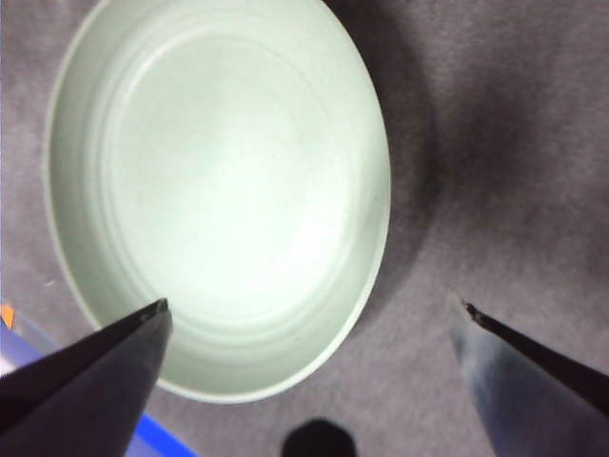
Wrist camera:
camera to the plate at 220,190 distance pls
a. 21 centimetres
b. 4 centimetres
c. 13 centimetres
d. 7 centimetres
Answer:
a. 21 centimetres
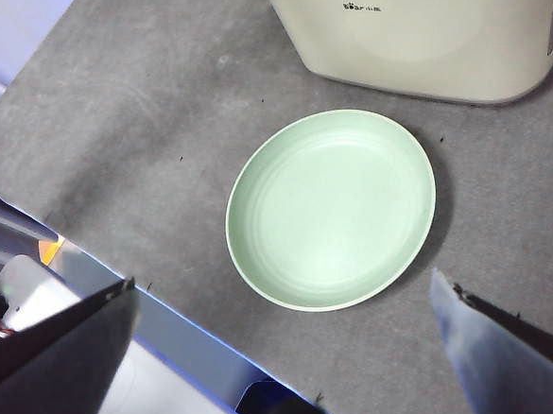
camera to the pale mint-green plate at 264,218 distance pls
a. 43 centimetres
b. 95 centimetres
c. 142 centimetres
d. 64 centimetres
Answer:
a. 43 centimetres
